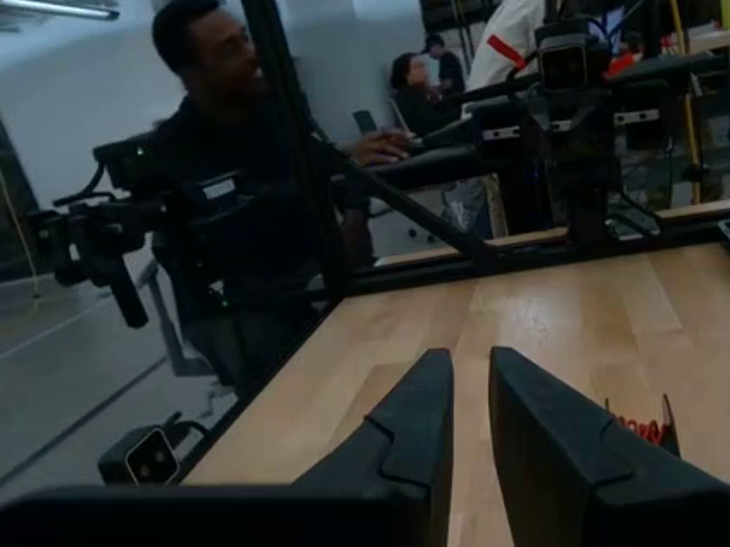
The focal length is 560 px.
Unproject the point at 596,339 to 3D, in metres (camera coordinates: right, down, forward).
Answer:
(0.215, 0.061, 0.502)

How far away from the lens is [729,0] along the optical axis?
7.200 feet

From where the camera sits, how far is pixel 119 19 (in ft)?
17.01

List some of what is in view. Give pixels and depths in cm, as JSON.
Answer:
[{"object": "table", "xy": [380, 361], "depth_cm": 58.5}]

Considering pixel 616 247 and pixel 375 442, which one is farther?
pixel 616 247

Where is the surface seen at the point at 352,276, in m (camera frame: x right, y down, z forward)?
(-0.016, 0.006, 0.826)

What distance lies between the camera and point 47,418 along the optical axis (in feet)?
9.19

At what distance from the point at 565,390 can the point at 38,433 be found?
3.08 meters

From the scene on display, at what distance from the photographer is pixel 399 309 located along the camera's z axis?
0.72 m

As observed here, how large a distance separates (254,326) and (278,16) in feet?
1.46

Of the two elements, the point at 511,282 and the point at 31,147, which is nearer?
the point at 511,282

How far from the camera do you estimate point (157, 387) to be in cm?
280.7

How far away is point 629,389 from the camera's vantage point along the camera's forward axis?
41.6cm

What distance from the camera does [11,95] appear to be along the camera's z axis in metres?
5.15

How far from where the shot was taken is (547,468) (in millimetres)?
71

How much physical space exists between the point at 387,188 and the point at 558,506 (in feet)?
2.33

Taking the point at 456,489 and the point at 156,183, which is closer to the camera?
the point at 456,489

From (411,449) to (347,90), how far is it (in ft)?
16.78
